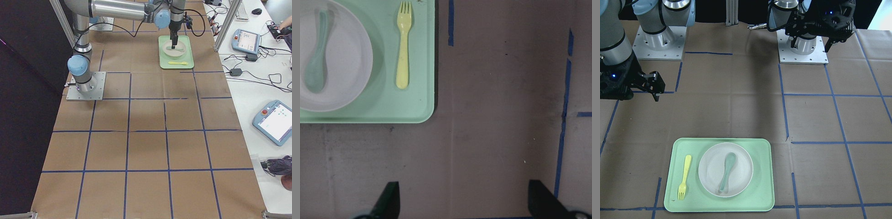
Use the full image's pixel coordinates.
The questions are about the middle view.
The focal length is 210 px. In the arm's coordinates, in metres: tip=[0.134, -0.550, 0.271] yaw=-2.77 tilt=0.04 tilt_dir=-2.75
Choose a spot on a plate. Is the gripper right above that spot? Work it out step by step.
Plate: at (346, 77)
Where the gripper would land: (448, 126)
Gap right in the picture ≈ -0.191 m
Gap up in the picture ≈ 0.099 m
Picture right, in the arm's axes = (cos(yaw), sin(yaw)) = (cos(-2.77), sin(-2.77)) = (-0.932, -0.363)
Picture up, in the arm's axes = (-sin(yaw), cos(yaw)) = (0.363, -0.932)
Move = gap right × picture right + gap up × picture up = -0.191 × (-0.932, -0.363) + 0.099 × (0.363, -0.932) = (0.214, -0.023) m
New position = tip + move = (0.134, -0.550) + (0.214, -0.023) = (0.348, -0.573) m
Distance to move = √(0.214² + (-0.023)²) = 0.215 m
Lined up (within 0.02 m)? 0.215 ≥ 0.02, so no
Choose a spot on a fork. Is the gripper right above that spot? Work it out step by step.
Fork: at (403, 45)
Where the gripper would land: (448, 126)
Gap right in the picture ≈ -0.080 m
Gap up in the picture ≈ 0.156 m
Picture right, in the arm's axes = (cos(yaw), sin(yaw)) = (cos(-2.77), sin(-2.77)) = (-0.932, -0.363)
Picture up, in the arm's axes = (-sin(yaw), cos(yaw)) = (0.363, -0.932)
Move = gap right × picture right + gap up × picture up = -0.080 × (-0.932, -0.363) + 0.156 × (0.363, -0.932) = (0.131, -0.116) m
New position = tip + move = (0.134, -0.550) + (0.131, -0.116) = (0.265, -0.666) m
Distance to move = √(0.131² + (-0.116)²) = 0.175 m
Lined up (within 0.02 m)? 0.175 ≥ 0.02, so no
